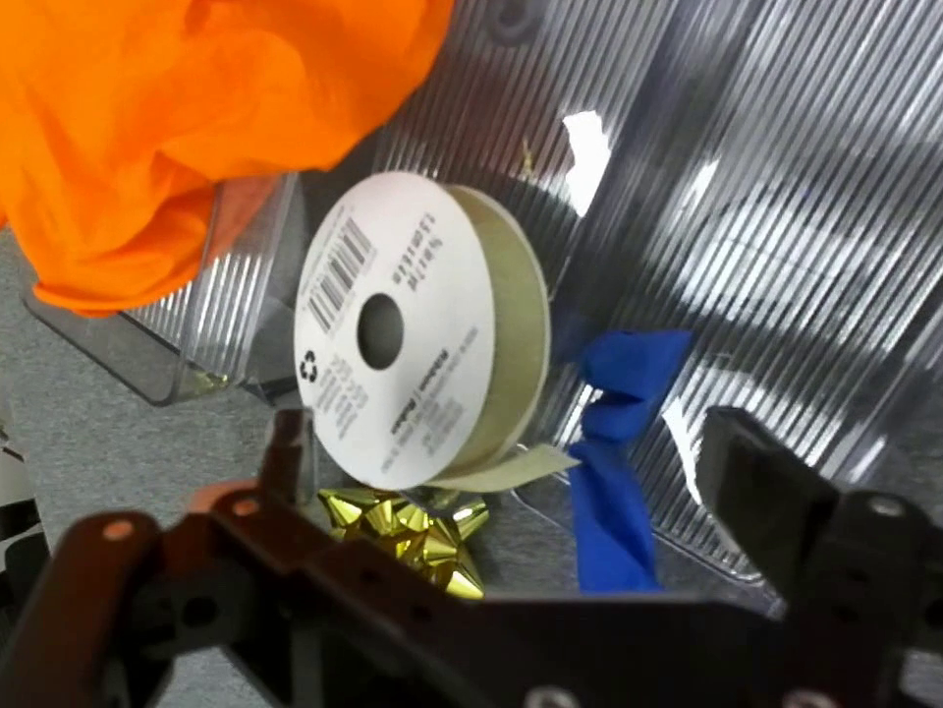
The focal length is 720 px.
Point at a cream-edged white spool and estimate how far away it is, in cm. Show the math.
Location: (420, 337)
Edge pixels: (418, 176), (424, 483)
Span in pixels = √((424 − 418)² + (483 − 176)²) = 307 px
True span ≈ 7.2 cm
Distance from the camera = focal length × true span ÷ span in pixels = 720 × 7.2 ÷ 307 = 16.9 cm
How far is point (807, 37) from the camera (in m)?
0.192
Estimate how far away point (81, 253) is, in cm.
18.2
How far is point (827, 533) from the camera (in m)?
0.102
